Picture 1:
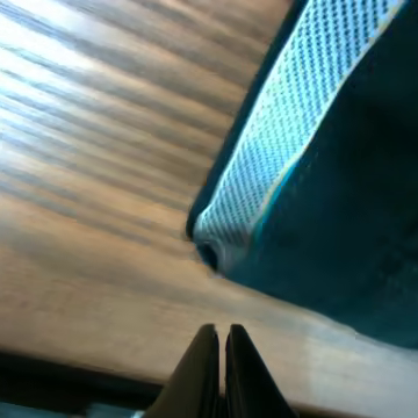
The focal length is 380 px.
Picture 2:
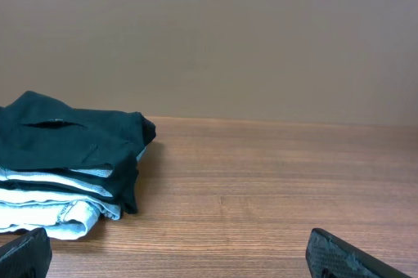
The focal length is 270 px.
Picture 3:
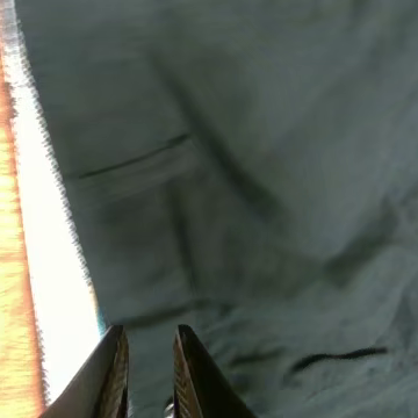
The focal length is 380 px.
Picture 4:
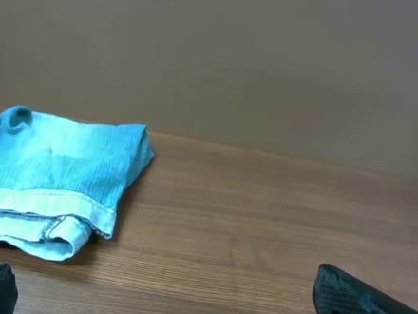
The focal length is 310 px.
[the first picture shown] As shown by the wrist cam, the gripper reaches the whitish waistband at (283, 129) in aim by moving up.
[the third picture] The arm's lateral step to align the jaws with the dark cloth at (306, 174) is 2.7 inches to the right.
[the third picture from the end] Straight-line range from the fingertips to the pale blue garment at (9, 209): 11.2 inches.
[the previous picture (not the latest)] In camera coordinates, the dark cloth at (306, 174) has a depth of 6.7 inches.
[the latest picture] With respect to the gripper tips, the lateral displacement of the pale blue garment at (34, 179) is 6.1 inches to the left.
